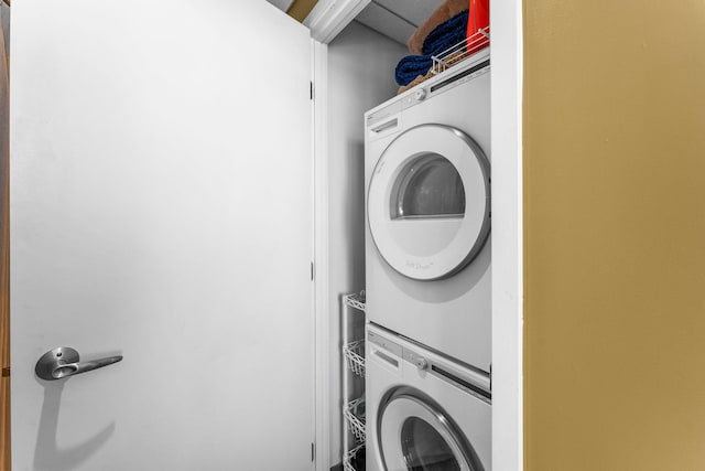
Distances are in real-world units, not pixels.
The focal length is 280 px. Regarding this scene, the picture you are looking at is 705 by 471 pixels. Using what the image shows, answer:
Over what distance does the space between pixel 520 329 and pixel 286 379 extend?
0.98 metres

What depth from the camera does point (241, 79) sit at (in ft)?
3.29

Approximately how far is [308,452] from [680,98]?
61.8 inches

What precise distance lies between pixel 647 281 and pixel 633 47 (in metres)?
0.31

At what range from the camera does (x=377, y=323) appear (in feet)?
3.68

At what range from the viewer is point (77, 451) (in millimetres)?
719

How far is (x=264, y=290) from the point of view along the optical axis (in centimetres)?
109

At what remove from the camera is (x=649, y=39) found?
1.22 ft

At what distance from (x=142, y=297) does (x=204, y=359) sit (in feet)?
0.93

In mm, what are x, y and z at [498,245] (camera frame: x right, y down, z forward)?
(267, 18, 519)

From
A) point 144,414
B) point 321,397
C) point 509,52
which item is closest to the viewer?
point 509,52

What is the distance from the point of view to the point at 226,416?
987mm

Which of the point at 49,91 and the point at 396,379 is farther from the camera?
the point at 396,379

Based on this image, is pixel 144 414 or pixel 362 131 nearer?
pixel 144 414

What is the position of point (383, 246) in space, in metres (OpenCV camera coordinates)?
(0.11, 0.04, 1.04)

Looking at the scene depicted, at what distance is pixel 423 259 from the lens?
2.94ft

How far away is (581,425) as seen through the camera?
0.44 meters

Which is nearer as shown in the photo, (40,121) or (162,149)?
(40,121)

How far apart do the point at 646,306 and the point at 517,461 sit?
0.34m

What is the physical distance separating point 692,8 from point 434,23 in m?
0.90

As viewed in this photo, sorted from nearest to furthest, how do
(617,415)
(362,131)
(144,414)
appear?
(617,415) → (144,414) → (362,131)

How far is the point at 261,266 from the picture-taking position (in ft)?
3.53

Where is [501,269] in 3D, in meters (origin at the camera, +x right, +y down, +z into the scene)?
(0.27, 0.06, 0.51)
